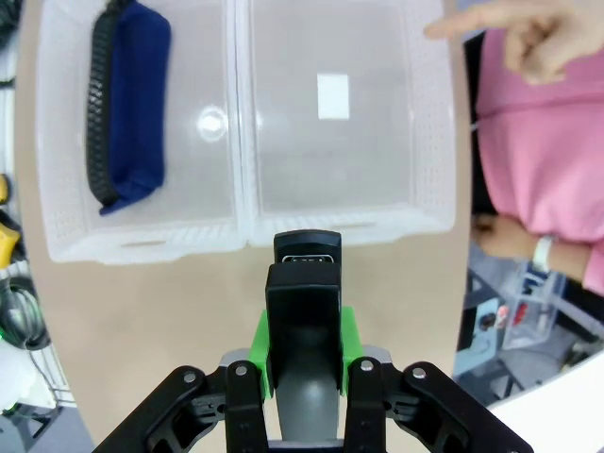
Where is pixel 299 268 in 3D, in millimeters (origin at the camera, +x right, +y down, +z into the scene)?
(-1, 13, 127)

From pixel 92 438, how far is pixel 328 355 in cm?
56.1

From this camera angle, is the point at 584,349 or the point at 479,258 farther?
the point at 584,349

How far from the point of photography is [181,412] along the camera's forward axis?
0.293 ft

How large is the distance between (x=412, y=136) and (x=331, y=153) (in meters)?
0.101

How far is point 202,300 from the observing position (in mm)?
398

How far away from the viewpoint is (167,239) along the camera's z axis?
33.2 cm

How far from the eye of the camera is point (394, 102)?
37.3 centimetres

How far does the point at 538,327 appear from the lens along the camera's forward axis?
155.1cm

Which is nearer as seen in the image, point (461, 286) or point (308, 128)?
point (308, 128)

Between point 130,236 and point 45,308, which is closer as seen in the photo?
point 130,236

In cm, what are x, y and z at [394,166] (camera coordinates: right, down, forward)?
(10.8, -7.8, 38.9)

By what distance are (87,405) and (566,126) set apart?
76.7 cm

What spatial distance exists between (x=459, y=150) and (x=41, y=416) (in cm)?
218.3

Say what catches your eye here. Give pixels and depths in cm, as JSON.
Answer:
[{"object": "stapler", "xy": [305, 303], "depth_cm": 11.9}]

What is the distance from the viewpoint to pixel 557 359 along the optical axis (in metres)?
1.674

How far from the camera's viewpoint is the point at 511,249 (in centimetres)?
46.5

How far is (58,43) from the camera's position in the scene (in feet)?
0.874
